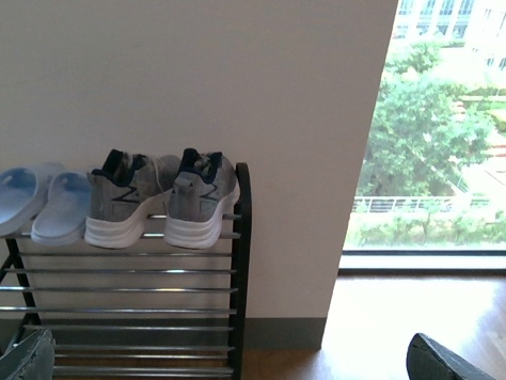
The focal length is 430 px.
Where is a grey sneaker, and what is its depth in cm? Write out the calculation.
Pixel: (130, 185)
Opposite edges: (125, 246), (134, 155)
Size in the image = sqrt((134 - 125)**2 + (246 - 155)**2) = 91 px
Physical size ~ 14.3 cm
Depth = focal length * physical size / size in the image = 430 * 14.3 / 91 = 67.6 cm
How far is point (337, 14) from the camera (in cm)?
61.0
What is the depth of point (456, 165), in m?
1.335
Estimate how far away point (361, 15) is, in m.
0.610
